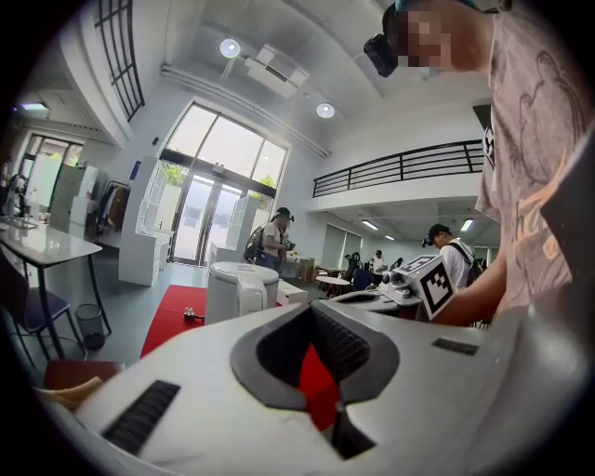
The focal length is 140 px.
From this vantage point, how far off is point (338, 228) in m? Digits only. 6.29
Could you estimate how far point (393, 254) is from the camera in m? Digits only. 6.31
distance from point (393, 254) to point (232, 165) in m? Digits only. 7.79
Please report the distance between the lens and point (250, 168). Answer in m. Digits only. 3.90
Range to point (232, 165) in m? Digits only. 3.58
What depth would a depth sensor at the camera report for point (286, 194) in m? Digits only. 4.44
Please report the distance between the lens and point (332, 123). Answer in m. Digits only. 4.32
Report the depth value at point (308, 284). Answer in m. Digits only. 4.03
